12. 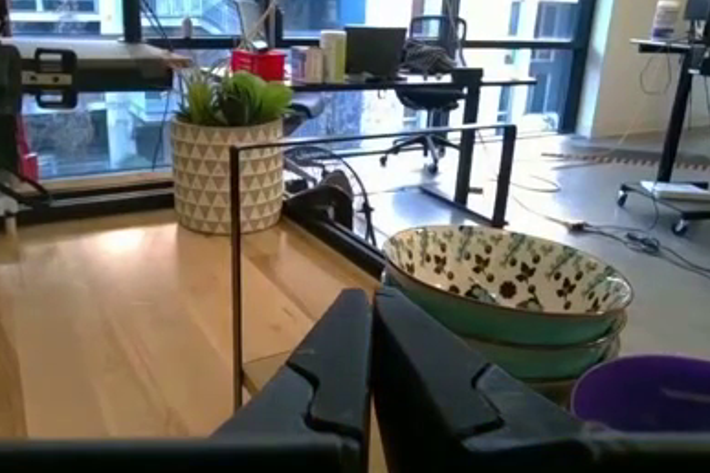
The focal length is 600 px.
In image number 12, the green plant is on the left.
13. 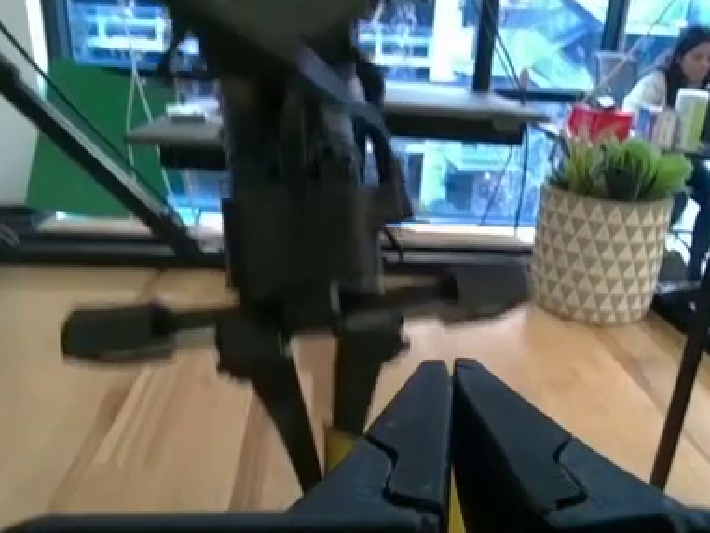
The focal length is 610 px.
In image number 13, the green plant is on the right.
